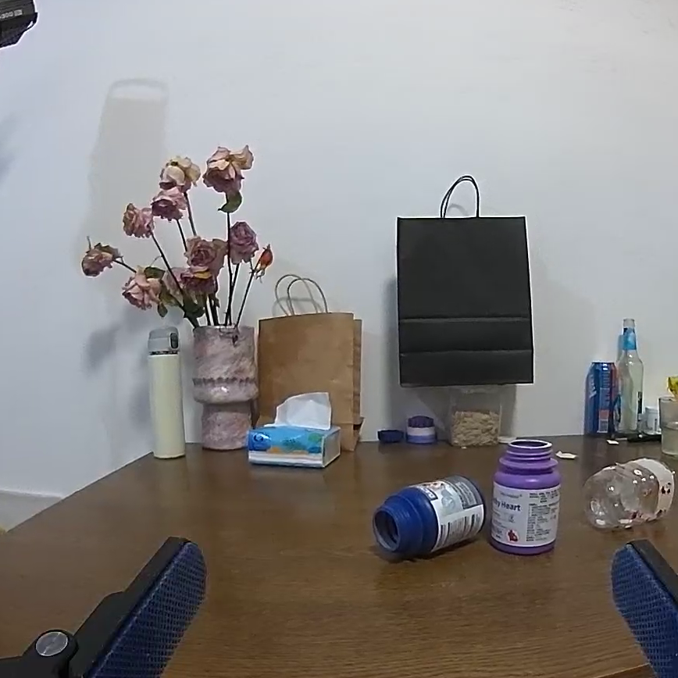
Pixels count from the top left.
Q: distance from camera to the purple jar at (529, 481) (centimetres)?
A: around 40.5 cm
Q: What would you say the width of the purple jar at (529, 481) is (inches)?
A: around 2.4 in
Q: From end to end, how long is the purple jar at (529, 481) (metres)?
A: around 0.105 m
